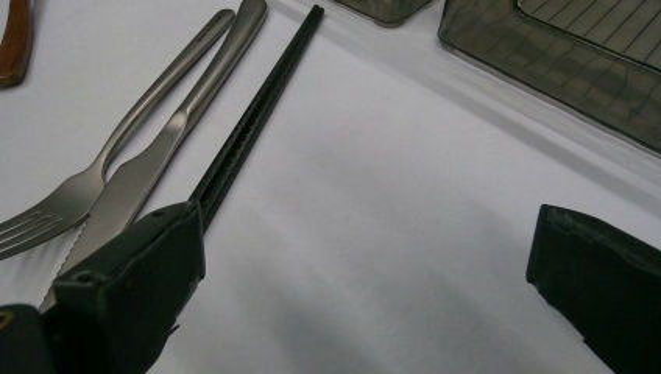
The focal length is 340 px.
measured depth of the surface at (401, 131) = 15.7 centimetres
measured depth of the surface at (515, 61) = 16.2 centimetres
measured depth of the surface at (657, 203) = 12.9 centimetres
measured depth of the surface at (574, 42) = 13.8 centimetres
